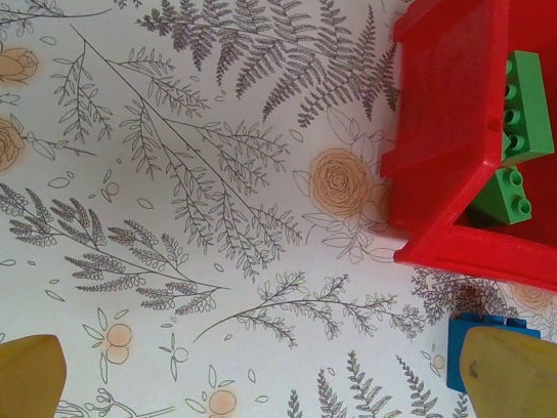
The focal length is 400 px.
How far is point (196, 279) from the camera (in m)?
0.194
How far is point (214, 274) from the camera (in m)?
0.197
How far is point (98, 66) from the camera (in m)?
0.198
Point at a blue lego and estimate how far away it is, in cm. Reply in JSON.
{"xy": [459, 322], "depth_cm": 22.6}
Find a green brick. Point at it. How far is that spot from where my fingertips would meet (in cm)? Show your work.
Where the fingertips would meet: pixel (262, 351), depth ≈ 9.4 cm
Green brick: pixel (527, 125), depth ≈ 23.0 cm
Forward = object depth − fingertip depth = 23.0 − 9.4 = 13.6 cm
Right of the fingertips ≈ 15.8 cm
Down from the fingertips ≈ -8.1 cm
Total distance = √(forward² + right² + down²) = √(13.6² + 15.8² + (-8.1)²) = 22.4 cm
